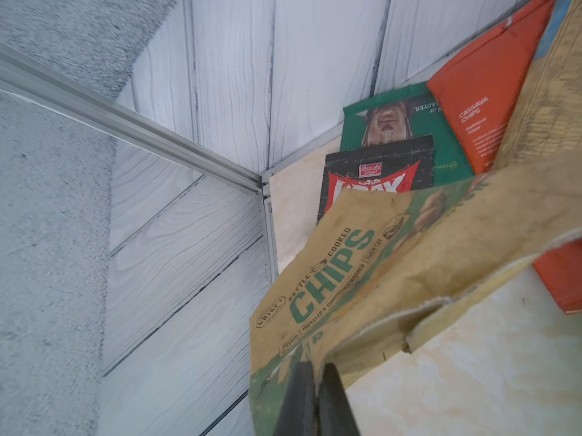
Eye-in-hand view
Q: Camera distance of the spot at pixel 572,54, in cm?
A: 21.1
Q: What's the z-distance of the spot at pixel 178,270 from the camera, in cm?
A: 37.4
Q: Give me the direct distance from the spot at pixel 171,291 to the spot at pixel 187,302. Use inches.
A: 1.1
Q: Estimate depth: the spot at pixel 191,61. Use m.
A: 0.296
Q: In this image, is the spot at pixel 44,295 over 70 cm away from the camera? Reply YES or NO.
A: NO
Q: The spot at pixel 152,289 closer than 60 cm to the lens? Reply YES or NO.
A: YES
